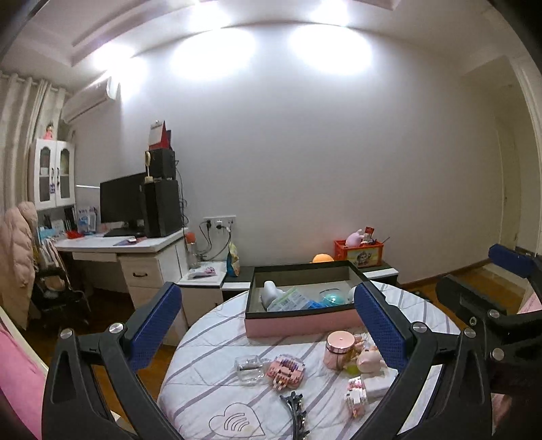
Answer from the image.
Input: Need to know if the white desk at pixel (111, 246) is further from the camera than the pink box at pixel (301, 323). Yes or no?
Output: yes
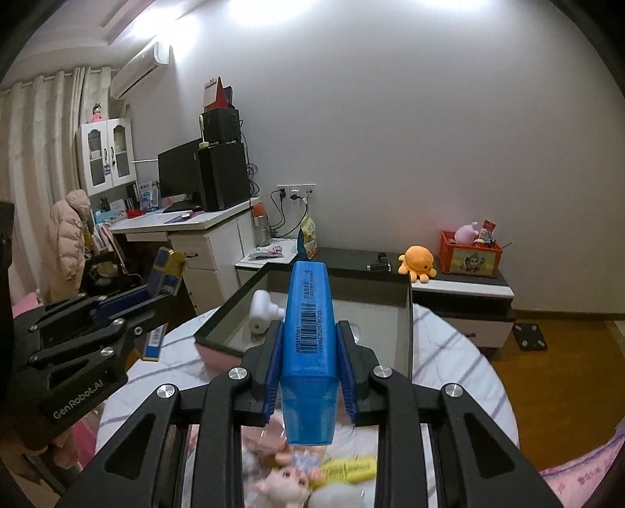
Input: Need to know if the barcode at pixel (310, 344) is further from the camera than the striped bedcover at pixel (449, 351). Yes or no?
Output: no
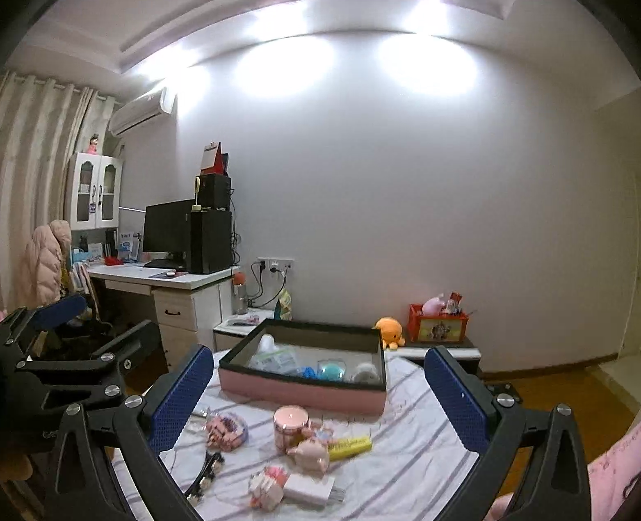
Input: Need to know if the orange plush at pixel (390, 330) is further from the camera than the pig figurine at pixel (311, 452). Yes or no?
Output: yes
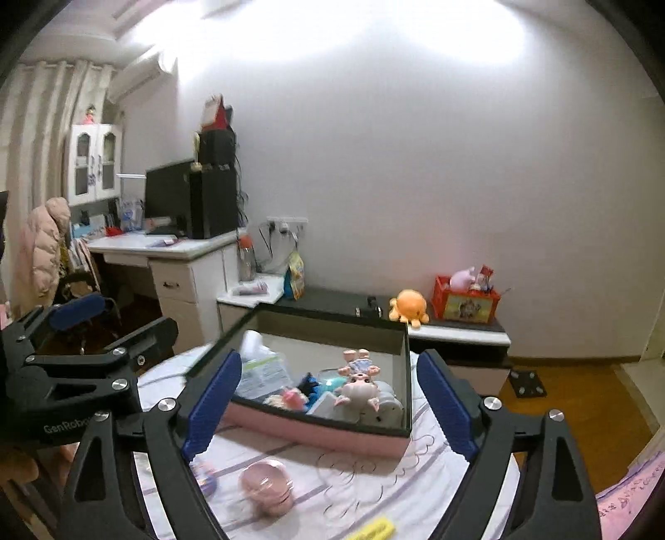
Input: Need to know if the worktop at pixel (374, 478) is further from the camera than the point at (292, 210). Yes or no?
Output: no
